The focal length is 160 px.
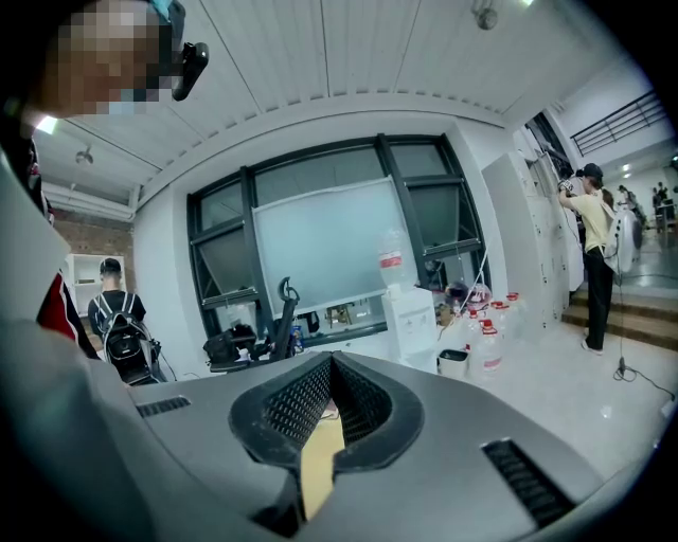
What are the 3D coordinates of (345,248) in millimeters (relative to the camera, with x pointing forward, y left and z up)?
(1633, -82, 237)

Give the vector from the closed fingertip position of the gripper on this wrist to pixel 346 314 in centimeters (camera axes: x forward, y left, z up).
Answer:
(168.9, -11.1, -44.6)

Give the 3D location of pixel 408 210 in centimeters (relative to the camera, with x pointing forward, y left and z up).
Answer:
(150.7, -72.1, 62.7)

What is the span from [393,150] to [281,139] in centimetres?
133.0

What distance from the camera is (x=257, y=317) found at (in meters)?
1.686

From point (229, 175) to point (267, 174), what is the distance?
1.592 ft

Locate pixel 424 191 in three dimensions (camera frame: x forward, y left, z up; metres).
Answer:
(1.582, -0.979, 0.911)

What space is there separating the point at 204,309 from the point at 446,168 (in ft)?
11.576

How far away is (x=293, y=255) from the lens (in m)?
1.632

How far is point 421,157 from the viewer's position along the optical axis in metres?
1.683

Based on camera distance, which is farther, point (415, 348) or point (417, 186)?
point (417, 186)

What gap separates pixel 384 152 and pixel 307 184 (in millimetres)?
944

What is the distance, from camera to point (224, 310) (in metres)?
1.814

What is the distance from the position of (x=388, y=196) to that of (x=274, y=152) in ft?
4.457

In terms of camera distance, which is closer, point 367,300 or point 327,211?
point 327,211

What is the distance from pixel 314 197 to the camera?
160.9 centimetres

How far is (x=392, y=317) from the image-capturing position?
41.70 inches

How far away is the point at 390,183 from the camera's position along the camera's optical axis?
1598 millimetres

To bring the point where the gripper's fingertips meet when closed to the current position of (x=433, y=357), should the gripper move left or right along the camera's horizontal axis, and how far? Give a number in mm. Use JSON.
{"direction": "right", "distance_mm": 723}

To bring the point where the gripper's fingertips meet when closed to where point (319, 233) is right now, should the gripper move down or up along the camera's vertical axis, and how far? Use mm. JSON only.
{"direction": "up", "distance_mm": 445}

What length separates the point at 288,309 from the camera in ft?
3.262

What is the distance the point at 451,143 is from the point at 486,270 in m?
1.628

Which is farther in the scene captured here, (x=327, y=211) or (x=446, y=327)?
(x=327, y=211)

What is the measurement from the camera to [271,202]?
1610 mm

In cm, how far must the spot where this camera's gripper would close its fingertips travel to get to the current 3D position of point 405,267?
104.0
